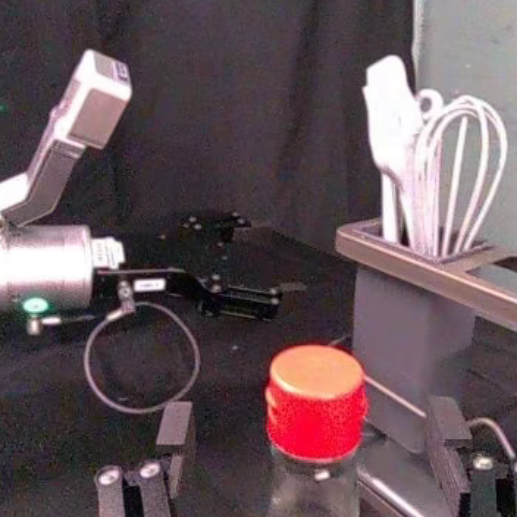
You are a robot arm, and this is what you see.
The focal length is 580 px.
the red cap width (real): 0.031 meters
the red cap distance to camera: 0.165 meters
